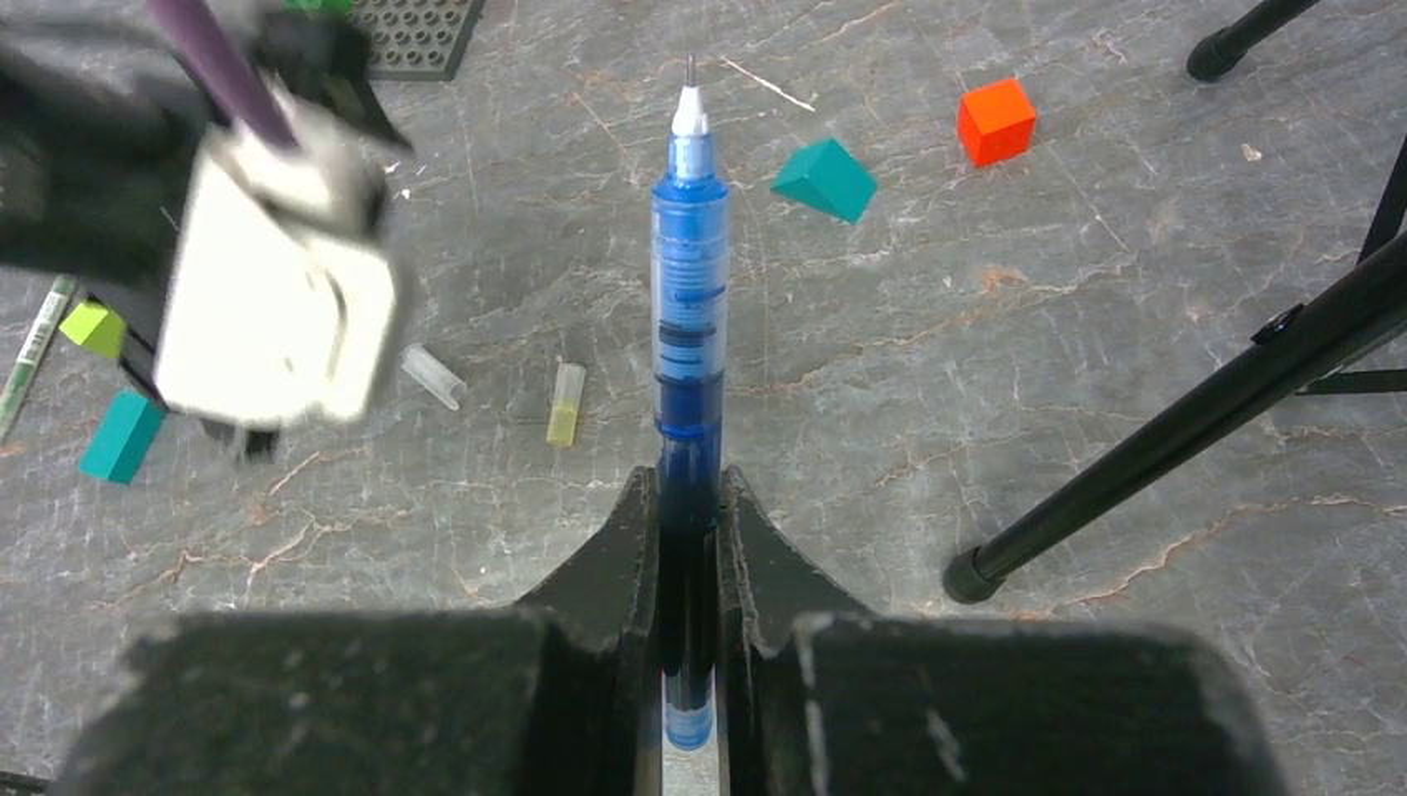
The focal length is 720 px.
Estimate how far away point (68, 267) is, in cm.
19.6
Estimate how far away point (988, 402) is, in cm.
30.7
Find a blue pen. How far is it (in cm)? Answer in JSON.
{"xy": [689, 282], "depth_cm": 8.6}
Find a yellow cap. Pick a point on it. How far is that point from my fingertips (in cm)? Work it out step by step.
Where the fingertips would meet: pixel (692, 481), depth ~ 15.0 cm
Yellow cap: pixel (569, 403), depth ~ 34.3 cm
Forward = object depth - fingertip depth = 34.3 - 15.0 = 19.3 cm
Right of the fingertips ~ -6.0 cm
Down from the fingertips ~ -1.5 cm
Distance = sqrt(forward**2 + right**2 + down**2) = sqrt(19.3**2 + (-6.0)**2 + (-1.5)**2) = 20.3 cm
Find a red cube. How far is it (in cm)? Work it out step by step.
Position in the image: (996, 121)
Edge pixels: (983, 85), (1008, 158)
Size in pixels = sqrt((1008 - 983)**2 + (158 - 85)**2) = 77 px
Real size ~ 3.5 cm
Depth = focal length * real size / size in pixels = 720 * 3.5 / 77 = 32.7 cm
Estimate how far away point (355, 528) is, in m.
0.357
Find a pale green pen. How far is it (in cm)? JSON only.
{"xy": [34, 355], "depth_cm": 44.5}
